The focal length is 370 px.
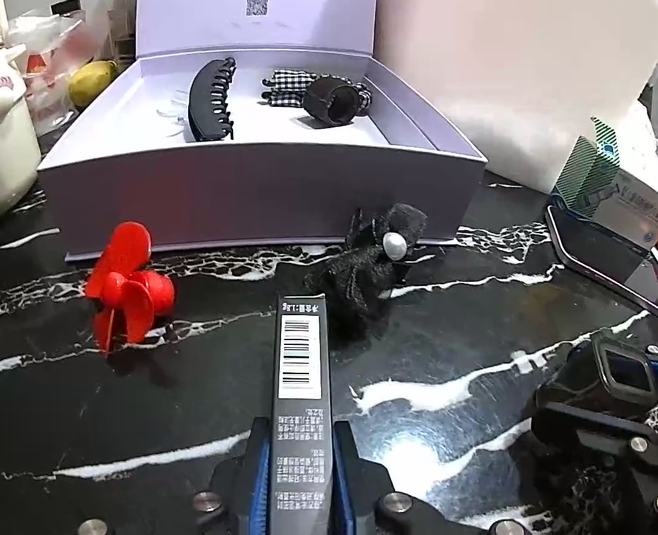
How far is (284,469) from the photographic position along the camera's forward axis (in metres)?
0.089

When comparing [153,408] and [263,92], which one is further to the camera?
[263,92]

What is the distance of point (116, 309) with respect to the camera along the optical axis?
12.7cm

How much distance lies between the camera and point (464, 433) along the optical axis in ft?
0.434

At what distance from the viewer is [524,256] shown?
22.6cm

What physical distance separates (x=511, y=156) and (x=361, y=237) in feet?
0.728

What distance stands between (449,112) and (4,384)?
0.364 m

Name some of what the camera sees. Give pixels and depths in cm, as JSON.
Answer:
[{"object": "long black carton", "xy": [301, 410], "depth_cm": 10.3}, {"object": "lilac box", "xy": [263, 191], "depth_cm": 17.1}]

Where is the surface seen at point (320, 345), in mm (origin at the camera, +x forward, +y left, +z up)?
(121, 3, -25)

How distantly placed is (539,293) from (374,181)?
122 millimetres

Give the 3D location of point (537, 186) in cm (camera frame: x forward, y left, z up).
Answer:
(30.4, -19.3, 8.2)

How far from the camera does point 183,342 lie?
0.144 metres

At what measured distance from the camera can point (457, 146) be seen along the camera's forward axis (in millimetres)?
205

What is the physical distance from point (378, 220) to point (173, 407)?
112 millimetres

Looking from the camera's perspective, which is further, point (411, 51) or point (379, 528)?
point (411, 51)

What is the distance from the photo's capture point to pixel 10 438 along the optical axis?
0.097 m

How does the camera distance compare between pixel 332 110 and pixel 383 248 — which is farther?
pixel 332 110

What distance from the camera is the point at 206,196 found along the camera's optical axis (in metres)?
0.166
